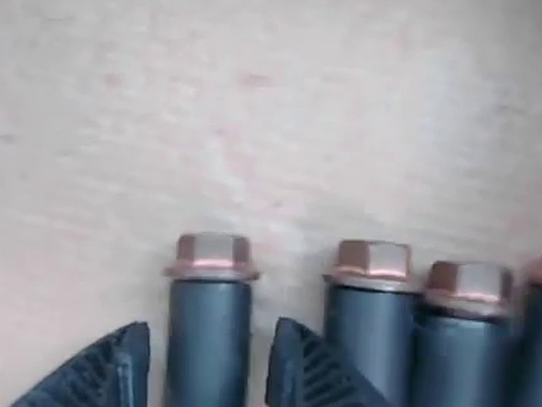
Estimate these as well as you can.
Question: In this picture, how far from the camera is pixel (7, 314) (millimetres)?
Answer: 151

Question: Depth of pixel (216, 13) from the viewer (millimetres)?
Answer: 159

Question: Straight-line distance, pixel (500, 66) to pixel (216, 13) (millimetres)?
Answer: 76

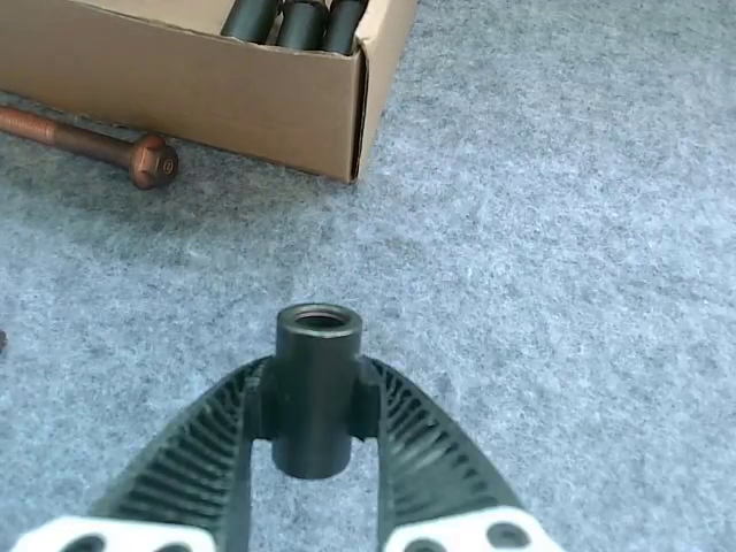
Question: In this picture, how far from the camera is pixel (639, 291) (millimetres)?
Answer: 195

Question: Depth of pixel (700, 293) from the viewer (millimetres)?
Answer: 196

Question: Straight-line distance, pixel (319, 205) to pixel (700, 293) (millimetres)?
Answer: 149

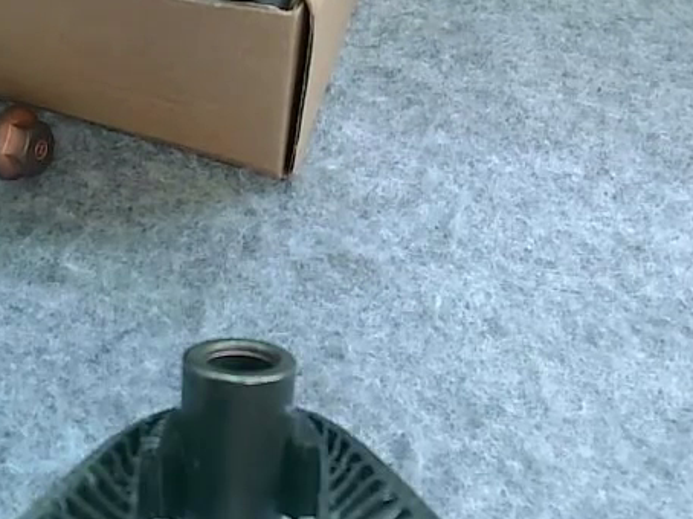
Question: In this picture, how far from the camera is pixel (559, 49) (millimetres)?
Answer: 248

Question: Depth of pixel (689, 277) from the viewer (millimetres)?
Answer: 210

Question: Straight-line distance, pixel (31, 426) to pixel (689, 277) (millimetres)?
Answer: 188

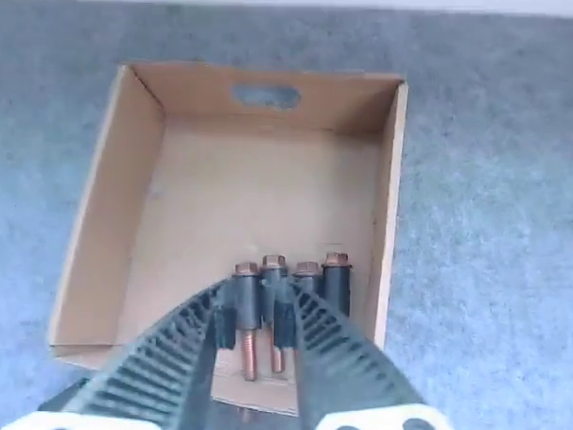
Question: In this picture, how far from the camera is pixel (72, 222) (millimetres)?
Answer: 351

Question: Depth of pixel (527, 401) from the viewer (millimetres)?
Answer: 265

Question: Straight-line distance, pixel (469, 272) to pixel (60, 151) (millimetres)?
Answer: 341

